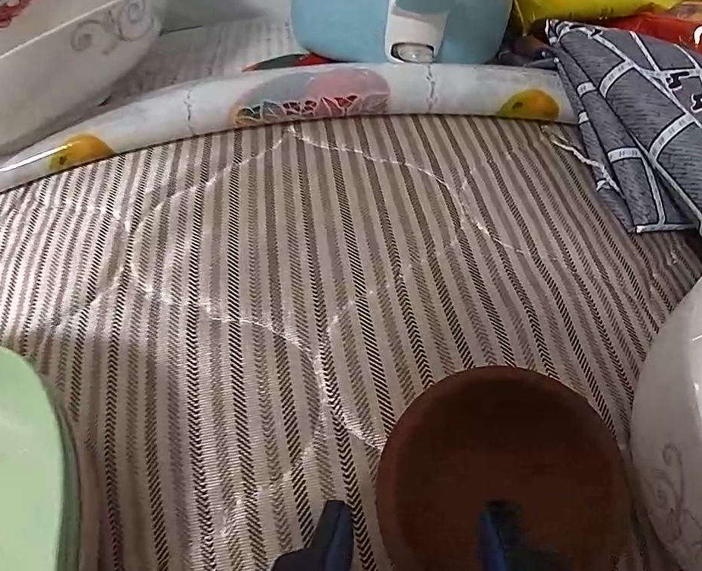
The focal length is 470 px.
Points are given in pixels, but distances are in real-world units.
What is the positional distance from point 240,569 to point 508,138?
0.810 ft

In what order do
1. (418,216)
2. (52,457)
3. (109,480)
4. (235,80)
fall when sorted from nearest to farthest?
(52,457), (109,480), (418,216), (235,80)

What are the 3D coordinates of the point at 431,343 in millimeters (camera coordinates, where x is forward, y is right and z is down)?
(166, 29, 21)

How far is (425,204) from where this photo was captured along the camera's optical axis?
0.689 ft

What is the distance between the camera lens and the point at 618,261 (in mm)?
199

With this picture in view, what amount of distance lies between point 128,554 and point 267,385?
7.4cm

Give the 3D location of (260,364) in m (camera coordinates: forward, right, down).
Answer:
(0.158, -0.032, 0.026)

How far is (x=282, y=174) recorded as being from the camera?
218 millimetres

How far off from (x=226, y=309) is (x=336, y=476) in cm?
7.5

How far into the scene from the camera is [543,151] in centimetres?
24.6

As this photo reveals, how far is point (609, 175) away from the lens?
8.82 inches

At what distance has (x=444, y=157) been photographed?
0.762 ft

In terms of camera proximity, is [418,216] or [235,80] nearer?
[418,216]

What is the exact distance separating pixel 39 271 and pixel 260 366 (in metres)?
0.124

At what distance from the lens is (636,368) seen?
16.4 centimetres

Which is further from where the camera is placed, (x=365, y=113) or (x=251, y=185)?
(x=365, y=113)

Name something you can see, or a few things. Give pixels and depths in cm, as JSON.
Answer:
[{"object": "dark brown dish", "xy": [499, 469], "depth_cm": 12.2}, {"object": "striped tablecloth", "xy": [271, 264], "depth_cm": 18.5}]

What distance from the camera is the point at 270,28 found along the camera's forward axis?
1.096 feet
